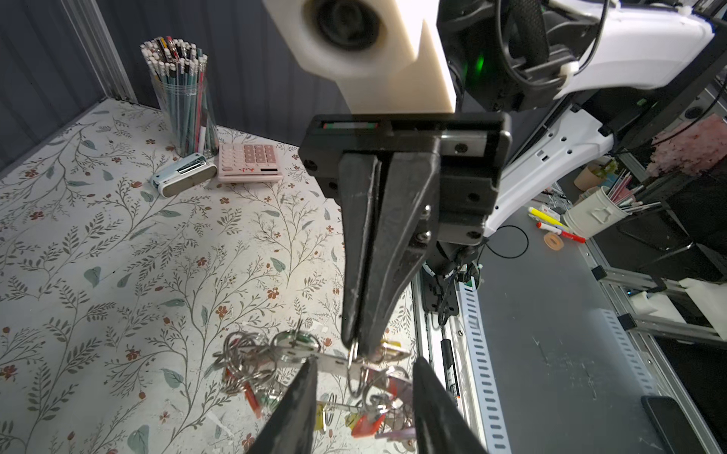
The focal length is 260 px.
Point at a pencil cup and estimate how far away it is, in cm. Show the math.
Location: (185, 104)
Edge pixels: (165, 120), (211, 109)
Apparent span = sqrt((211 - 165)^2 + (120 - 109)^2) = 47 px
True span ≈ 8.7 cm
Depth = focal length * true span / apparent span = 260 * 8.7 / 47 = 48.1 cm
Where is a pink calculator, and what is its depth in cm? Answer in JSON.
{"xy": [248, 163], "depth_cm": 53.9}
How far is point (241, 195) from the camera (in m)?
0.516
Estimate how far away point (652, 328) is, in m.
0.588
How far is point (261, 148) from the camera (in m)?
0.583
